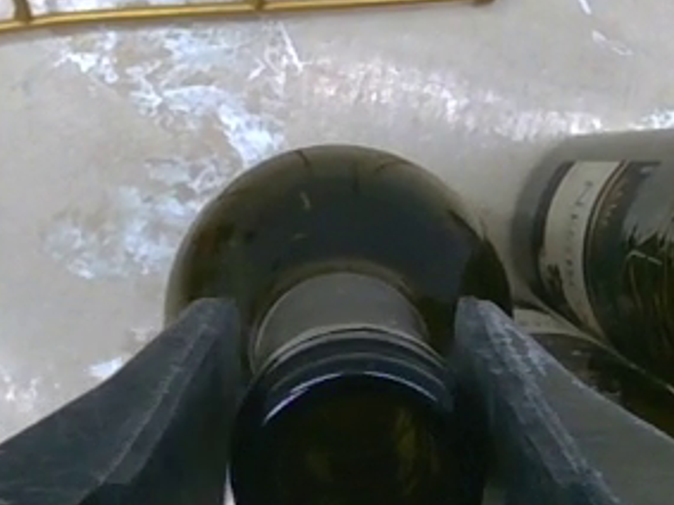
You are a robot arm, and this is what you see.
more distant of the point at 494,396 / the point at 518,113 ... the point at 518,113
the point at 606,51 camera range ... 395 mm
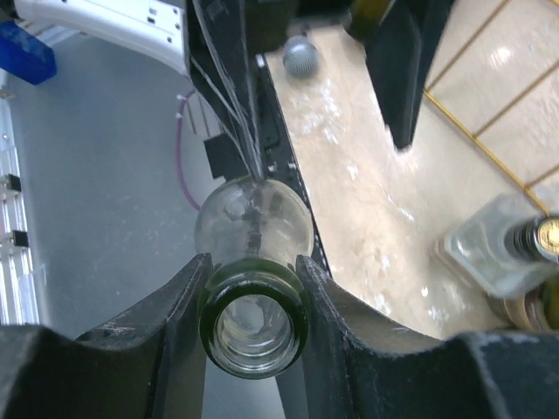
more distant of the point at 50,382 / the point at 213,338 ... the point at 213,338
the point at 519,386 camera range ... 32 mm
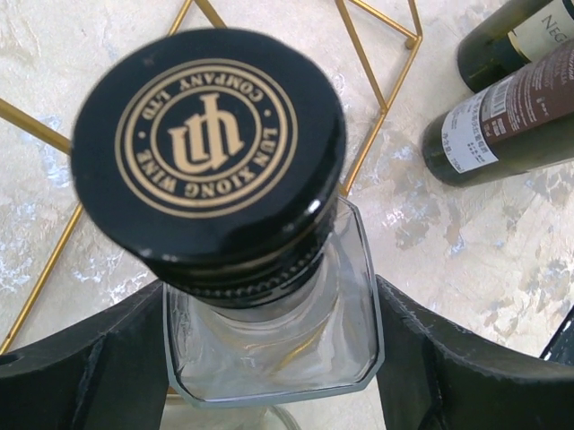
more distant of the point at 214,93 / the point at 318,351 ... the point at 318,351
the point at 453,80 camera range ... 383 mm
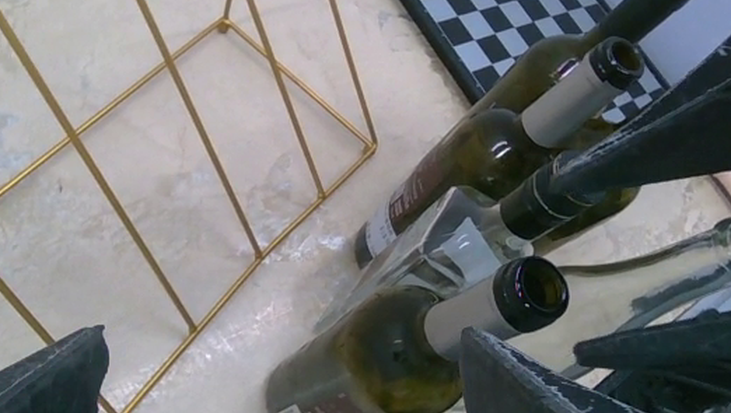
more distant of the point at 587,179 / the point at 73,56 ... the point at 73,56
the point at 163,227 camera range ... 488 mm
